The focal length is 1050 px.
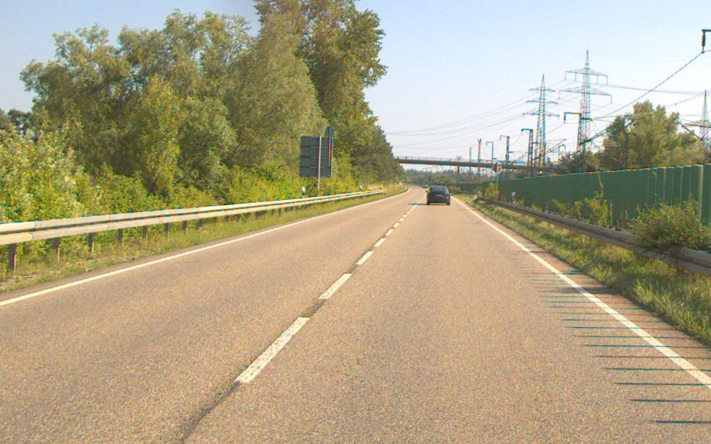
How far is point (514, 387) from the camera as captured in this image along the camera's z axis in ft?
26.4

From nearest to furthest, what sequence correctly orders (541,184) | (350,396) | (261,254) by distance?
(350,396) → (261,254) → (541,184)

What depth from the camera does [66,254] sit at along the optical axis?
834 inches

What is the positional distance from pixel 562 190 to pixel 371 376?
25.4 m

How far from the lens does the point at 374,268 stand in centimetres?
1901

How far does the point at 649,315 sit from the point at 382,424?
685 centimetres

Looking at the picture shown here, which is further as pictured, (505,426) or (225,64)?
(225,64)

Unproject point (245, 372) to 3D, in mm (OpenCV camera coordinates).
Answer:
(-872, 1150, 8641)

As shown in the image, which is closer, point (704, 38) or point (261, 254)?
point (261, 254)

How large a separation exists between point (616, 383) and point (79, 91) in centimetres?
5648

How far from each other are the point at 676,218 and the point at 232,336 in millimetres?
7672

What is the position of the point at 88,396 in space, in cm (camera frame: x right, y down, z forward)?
(-191, 119, 789)

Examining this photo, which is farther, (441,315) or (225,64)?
(225,64)

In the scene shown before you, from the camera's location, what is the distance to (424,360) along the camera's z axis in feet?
30.4

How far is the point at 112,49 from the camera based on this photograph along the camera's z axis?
60.7 meters

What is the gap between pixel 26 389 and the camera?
8.00 meters

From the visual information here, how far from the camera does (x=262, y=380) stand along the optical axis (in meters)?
8.34

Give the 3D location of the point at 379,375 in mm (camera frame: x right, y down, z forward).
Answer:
(195, 1188, 8635)

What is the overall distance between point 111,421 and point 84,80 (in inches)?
2186

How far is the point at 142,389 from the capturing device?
26.0 ft

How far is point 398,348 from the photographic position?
1004cm

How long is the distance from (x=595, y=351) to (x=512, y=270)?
946 cm

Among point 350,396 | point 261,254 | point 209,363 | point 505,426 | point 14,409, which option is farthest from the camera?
point 261,254
